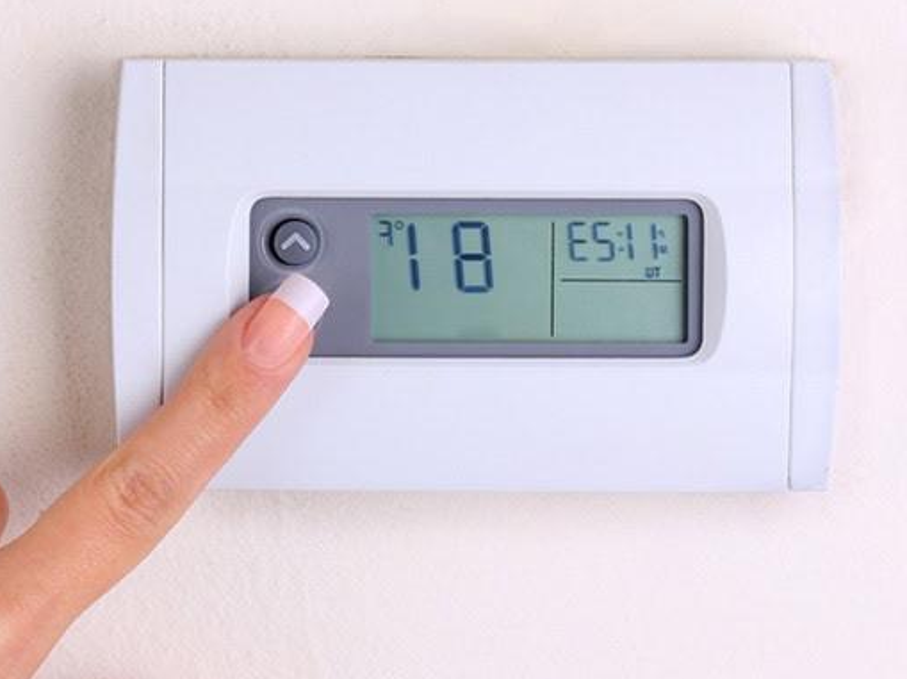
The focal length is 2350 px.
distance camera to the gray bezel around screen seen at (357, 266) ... 44.0 cm
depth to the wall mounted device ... 44.1 cm
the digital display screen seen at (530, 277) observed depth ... 44.1 cm
